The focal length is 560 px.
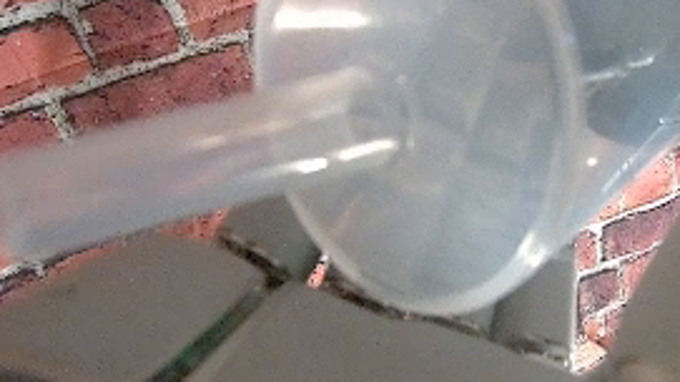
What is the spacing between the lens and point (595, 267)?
2.552 feet

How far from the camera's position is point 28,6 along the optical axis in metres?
0.60

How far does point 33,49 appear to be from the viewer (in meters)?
0.62

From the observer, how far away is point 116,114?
62.6 centimetres
